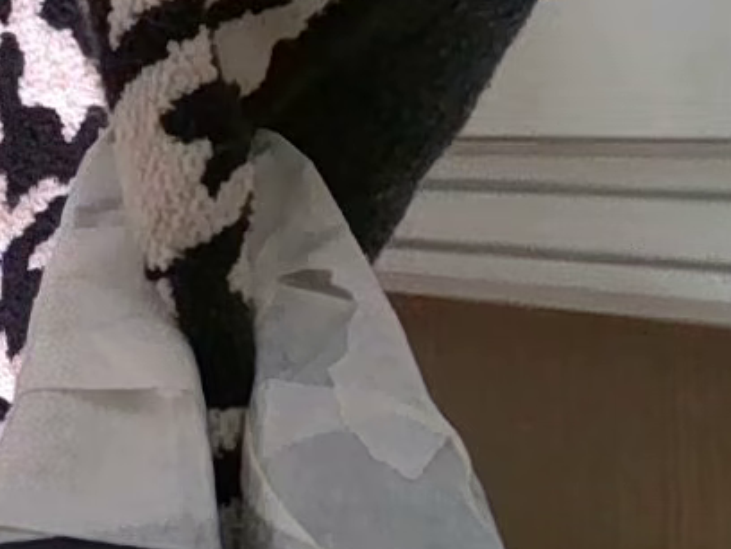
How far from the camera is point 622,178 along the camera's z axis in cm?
73.3

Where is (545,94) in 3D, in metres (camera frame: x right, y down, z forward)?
(0.104, -0.110, 0.749)

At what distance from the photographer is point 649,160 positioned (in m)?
0.726

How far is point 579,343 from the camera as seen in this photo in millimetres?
819

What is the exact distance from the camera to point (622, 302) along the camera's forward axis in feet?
2.419

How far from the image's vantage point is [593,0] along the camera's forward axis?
0.733 metres

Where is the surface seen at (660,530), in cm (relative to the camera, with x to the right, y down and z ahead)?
(17.4, 15.6, 79.3)

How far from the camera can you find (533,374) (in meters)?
0.833

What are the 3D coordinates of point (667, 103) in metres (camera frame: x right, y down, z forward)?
(0.164, -0.098, 0.716)

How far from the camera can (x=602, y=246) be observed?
74.0cm

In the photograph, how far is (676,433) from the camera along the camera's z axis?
31.12 inches

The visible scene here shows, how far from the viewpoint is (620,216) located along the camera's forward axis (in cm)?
73.3
